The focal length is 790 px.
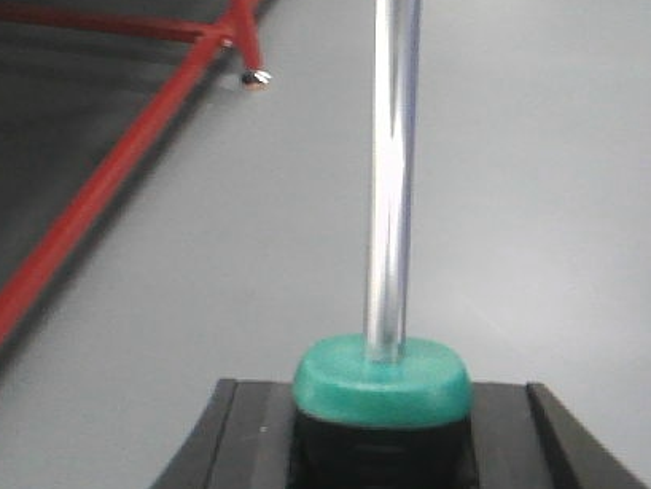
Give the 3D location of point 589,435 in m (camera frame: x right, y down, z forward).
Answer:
(0.034, 0.025, 0.101)

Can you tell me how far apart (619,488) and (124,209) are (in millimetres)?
1793

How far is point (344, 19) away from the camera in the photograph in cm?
230.2

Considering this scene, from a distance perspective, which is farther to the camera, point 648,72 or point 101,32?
point 101,32

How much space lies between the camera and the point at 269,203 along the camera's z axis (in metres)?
1.776

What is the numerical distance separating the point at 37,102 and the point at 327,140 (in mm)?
782

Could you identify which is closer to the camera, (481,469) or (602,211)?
(481,469)

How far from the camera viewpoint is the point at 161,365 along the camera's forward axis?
149.7cm

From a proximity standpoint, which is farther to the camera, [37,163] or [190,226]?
[37,163]

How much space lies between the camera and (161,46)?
2.262 m

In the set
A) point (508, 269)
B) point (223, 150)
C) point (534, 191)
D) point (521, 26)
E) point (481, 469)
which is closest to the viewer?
point (481, 469)

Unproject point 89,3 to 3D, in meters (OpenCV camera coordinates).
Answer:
(-0.719, -0.739, 2.484)

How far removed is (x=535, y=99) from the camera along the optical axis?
1.951m

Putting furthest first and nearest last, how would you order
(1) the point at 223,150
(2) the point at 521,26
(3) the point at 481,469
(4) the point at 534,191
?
(2) the point at 521,26
(1) the point at 223,150
(4) the point at 534,191
(3) the point at 481,469

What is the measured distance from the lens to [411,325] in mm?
1494

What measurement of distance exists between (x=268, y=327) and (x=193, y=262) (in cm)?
24.9

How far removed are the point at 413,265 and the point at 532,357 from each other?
0.315 m

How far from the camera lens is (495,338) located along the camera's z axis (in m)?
1.454

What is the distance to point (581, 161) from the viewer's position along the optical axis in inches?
69.82

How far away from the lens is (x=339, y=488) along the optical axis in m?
0.102

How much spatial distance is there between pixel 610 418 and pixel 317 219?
28.83 inches

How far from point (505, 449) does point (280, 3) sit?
7.969 ft

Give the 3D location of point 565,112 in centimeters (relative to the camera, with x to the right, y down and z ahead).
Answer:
(58.9, -32.6, 190.4)
